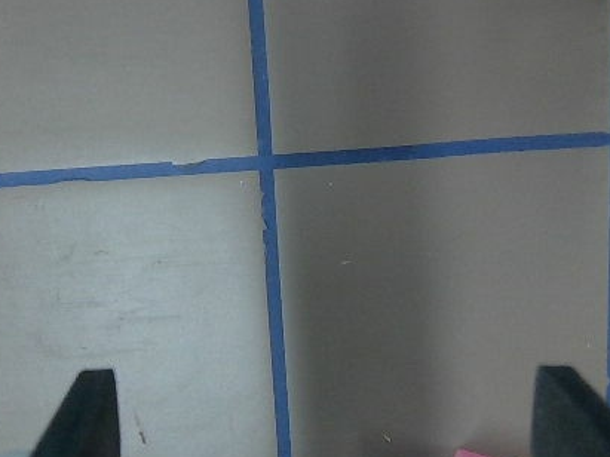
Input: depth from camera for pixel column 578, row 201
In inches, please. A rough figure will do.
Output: 19in
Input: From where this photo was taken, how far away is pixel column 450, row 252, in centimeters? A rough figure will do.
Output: 49cm
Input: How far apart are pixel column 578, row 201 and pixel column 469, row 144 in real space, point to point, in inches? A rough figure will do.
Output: 3in
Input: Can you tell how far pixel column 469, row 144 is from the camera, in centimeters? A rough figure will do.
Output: 47cm
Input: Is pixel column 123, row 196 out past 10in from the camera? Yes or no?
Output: Yes
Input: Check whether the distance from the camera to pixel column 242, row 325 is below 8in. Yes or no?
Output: No
